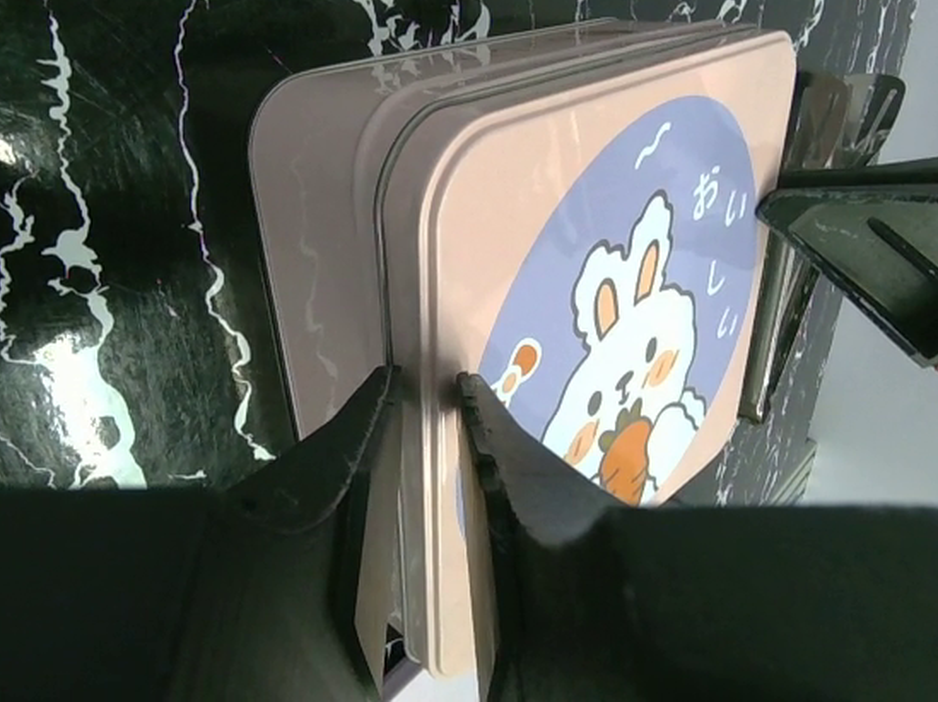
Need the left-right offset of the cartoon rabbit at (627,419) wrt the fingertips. 6.6 centimetres to the right
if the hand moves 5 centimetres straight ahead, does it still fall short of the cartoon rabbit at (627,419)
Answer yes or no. no
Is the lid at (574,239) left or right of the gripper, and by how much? 3.5 centimetres to the right
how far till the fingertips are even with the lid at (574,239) 3.5 centimetres
